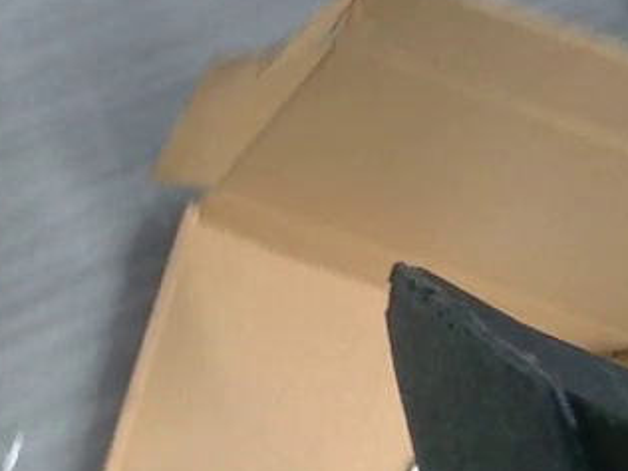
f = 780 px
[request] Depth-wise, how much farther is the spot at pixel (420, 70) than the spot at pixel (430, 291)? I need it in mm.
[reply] approx. 52mm
